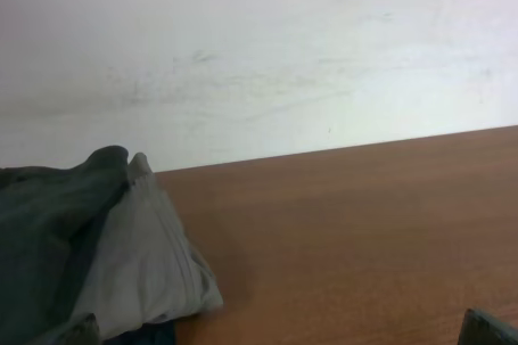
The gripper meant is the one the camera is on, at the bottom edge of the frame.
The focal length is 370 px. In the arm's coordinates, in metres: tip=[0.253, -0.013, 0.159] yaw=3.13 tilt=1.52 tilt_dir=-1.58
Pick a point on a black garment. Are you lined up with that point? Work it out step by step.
Black garment: pixel (7, 238)
Where the gripper would land if lowered straight down: below the image
Gap right in the image: about -0.181 m
Gap up in the image: about 0.124 m
Image right, in the arm's axes = (cos(yaw), sin(yaw)) = (cos(3.13), sin(3.13)) = (-1.000, 0.012)
Image up, in the arm's axes = (-sin(yaw), cos(yaw)) = (-0.012, -1.000)
Move = gap right * image right + gap up * image up = -0.181 * (-1.000, 0.012) + 0.124 * (-0.012, -1.000) = (0.180, -0.126) m
New position = tip + move = (0.253, -0.013) + (0.180, -0.126) = (0.433, -0.139) m
Length of the move = sqrt(0.180^2 + (-0.126)^2) = 0.220 m
Lined up (within 0.02 m)? 0.220 >= 0.02, so no
